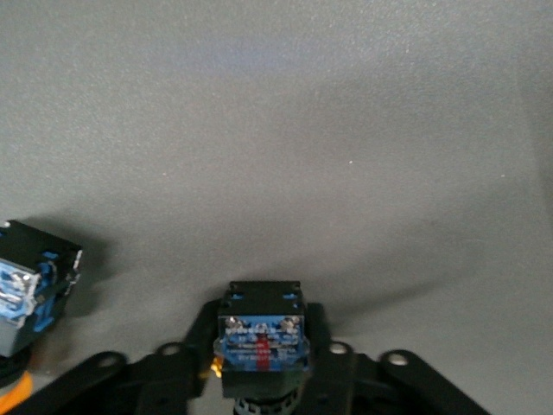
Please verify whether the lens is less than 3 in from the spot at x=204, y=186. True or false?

false

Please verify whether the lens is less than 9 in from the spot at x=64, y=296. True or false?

true

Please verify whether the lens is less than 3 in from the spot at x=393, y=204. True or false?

false

